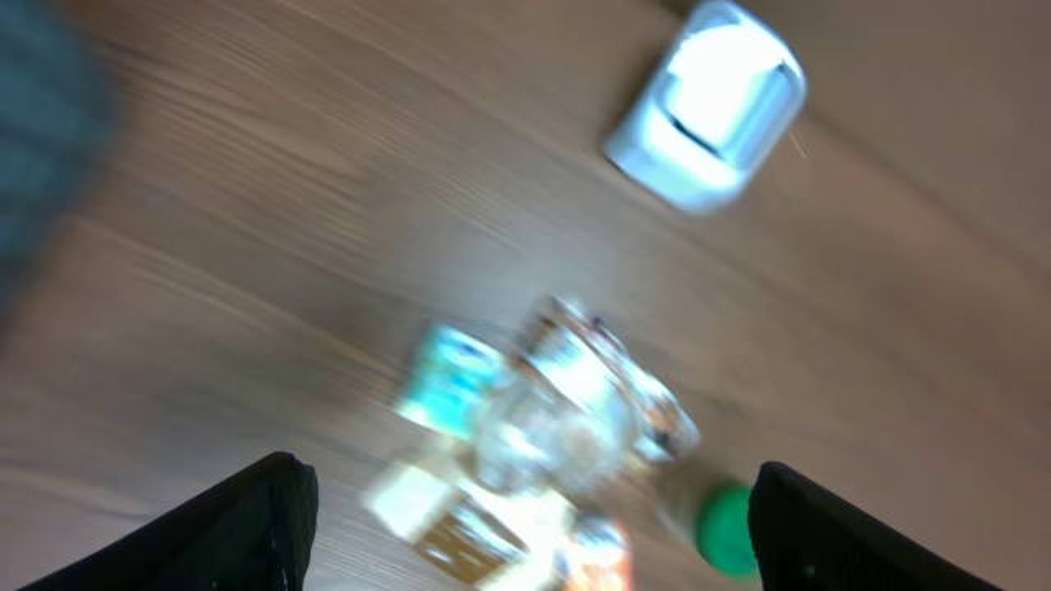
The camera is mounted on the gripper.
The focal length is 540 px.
0.093 meters wide hole, the pale green packet pass or not
(Y/N)
Answer:
Y
In this picture, how far from the camera is the pale green packet (m)? A rough figure will do. Digits only.
Answer:
0.39
